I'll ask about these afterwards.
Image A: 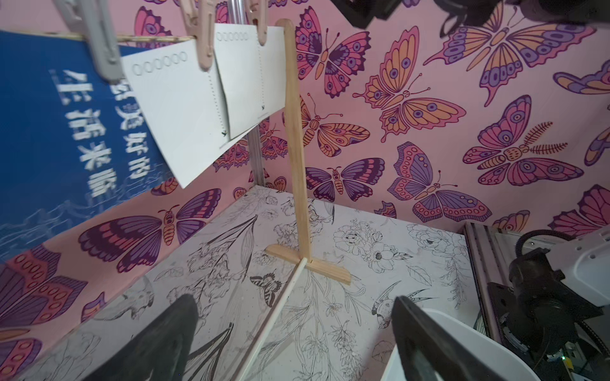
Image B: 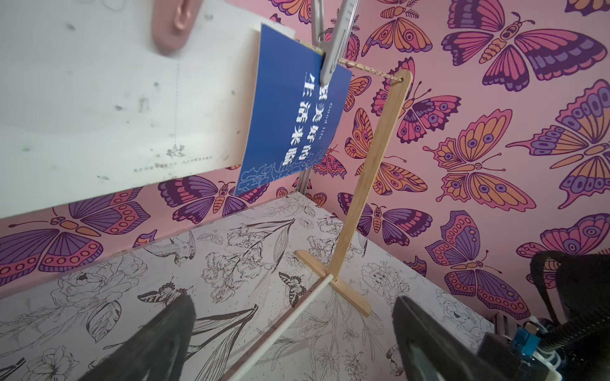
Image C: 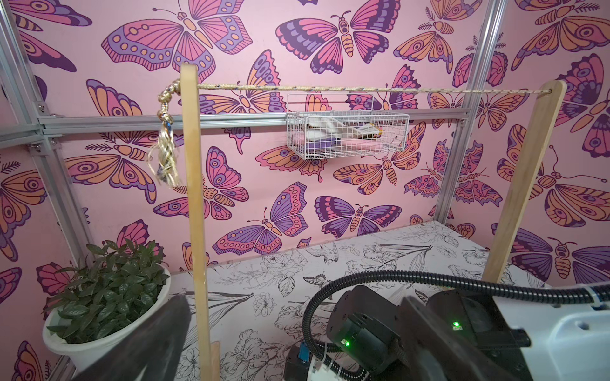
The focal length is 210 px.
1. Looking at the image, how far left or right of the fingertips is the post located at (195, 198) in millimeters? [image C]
Left 91 mm
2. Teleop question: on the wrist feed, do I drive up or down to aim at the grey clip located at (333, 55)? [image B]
Up
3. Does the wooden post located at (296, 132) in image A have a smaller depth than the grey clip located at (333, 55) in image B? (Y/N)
N
